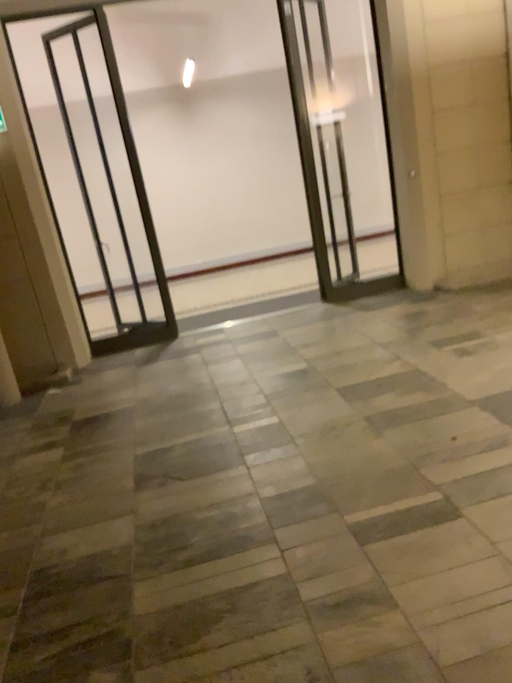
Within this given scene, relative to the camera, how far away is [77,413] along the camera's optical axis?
4.23 metres

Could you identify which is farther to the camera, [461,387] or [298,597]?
[461,387]

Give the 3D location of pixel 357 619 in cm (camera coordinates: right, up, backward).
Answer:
(34, -95, -191)

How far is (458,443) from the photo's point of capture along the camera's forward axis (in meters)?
2.87

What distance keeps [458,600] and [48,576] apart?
1.64m

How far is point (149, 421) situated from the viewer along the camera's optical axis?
12.6 feet

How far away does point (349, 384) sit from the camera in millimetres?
3852

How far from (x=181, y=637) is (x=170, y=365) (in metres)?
3.07

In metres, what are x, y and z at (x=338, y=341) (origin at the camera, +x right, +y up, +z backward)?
(0.70, -0.06, -4.74)

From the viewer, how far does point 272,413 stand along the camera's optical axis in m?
3.63

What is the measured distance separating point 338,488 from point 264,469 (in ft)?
1.50

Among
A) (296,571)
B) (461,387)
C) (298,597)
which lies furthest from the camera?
(461,387)

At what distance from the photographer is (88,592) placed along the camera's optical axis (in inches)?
89.6

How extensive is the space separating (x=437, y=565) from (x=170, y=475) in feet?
4.93

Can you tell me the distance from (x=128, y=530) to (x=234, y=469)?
0.65m

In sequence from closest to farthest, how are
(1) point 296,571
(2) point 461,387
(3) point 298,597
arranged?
(3) point 298,597 < (1) point 296,571 < (2) point 461,387

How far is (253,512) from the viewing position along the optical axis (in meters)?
2.61

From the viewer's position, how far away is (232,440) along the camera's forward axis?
3.37m

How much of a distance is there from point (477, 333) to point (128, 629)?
330 cm

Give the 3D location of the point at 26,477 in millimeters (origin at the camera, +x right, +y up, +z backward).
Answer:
(-1337, -841, -3352)

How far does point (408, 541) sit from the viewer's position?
87.8 inches
